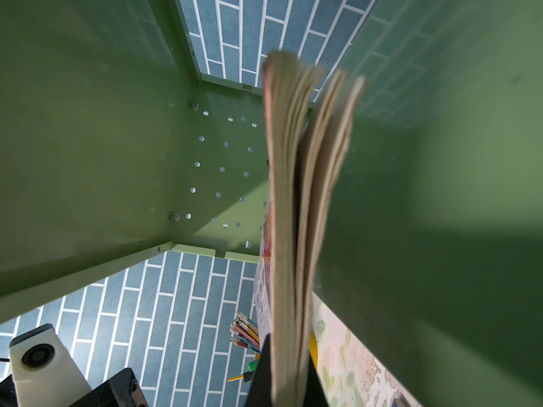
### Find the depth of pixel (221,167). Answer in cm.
about 30 centimeters

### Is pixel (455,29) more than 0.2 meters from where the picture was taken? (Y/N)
N

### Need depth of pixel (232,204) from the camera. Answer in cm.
about 30 centimeters

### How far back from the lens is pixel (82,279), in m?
about 0.12 meters

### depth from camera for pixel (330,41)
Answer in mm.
about 457 millimeters

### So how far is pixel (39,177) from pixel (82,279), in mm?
about 54 millimeters

